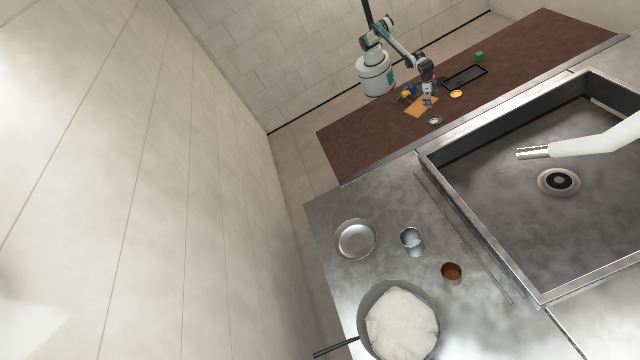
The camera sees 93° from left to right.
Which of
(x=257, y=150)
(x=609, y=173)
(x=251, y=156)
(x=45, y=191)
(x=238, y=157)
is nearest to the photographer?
(x=45, y=191)

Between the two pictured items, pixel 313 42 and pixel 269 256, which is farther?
pixel 313 42

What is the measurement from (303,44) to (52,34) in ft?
8.990

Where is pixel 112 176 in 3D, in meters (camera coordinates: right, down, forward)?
(-0.794, -0.013, 1.157)

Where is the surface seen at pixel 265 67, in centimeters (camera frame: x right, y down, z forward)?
(-66.2, -136.6, 367.4)

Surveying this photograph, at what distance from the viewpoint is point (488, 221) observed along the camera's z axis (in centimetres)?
163.3

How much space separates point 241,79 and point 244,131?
2.717ft

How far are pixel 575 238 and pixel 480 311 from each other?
1.947 ft

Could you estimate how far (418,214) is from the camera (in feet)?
5.636

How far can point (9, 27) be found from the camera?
1.052 metres

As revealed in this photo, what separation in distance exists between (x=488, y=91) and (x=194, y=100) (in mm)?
2135

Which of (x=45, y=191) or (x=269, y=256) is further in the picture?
(x=269, y=256)

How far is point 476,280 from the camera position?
1.406 m

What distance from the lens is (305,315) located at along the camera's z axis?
2.291 meters

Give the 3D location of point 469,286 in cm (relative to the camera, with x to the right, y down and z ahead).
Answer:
(69.3, 49.4, 140.3)

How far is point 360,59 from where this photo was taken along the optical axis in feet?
8.643

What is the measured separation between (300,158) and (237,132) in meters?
0.940

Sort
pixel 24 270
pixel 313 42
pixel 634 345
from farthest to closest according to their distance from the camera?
1. pixel 313 42
2. pixel 634 345
3. pixel 24 270

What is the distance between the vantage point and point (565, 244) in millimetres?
1431

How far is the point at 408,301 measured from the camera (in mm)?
1460

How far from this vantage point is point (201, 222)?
158.1 centimetres

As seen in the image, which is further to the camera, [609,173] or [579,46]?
[579,46]

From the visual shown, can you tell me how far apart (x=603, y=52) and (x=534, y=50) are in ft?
1.203
